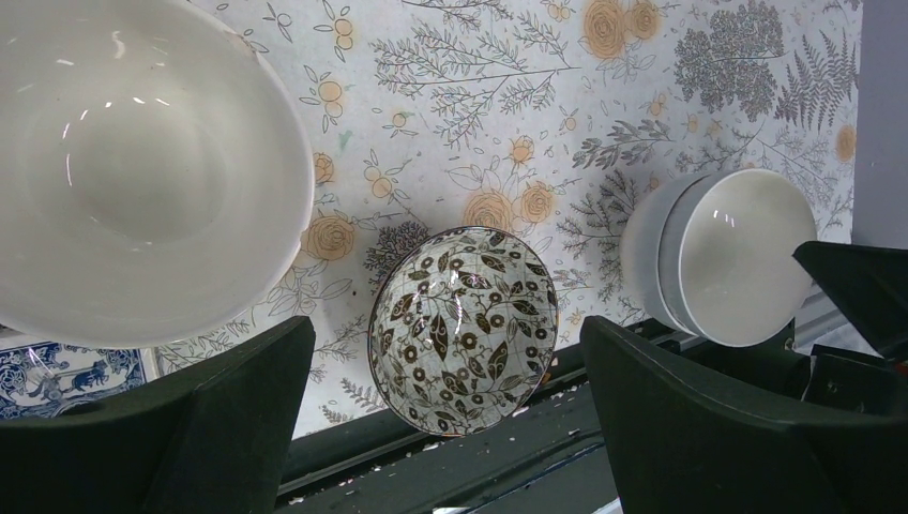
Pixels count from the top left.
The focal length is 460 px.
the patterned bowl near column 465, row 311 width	10.9 centimetres.
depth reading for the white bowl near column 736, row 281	33.9 centimetres.
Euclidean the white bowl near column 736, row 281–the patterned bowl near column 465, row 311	20.6 centimetres.
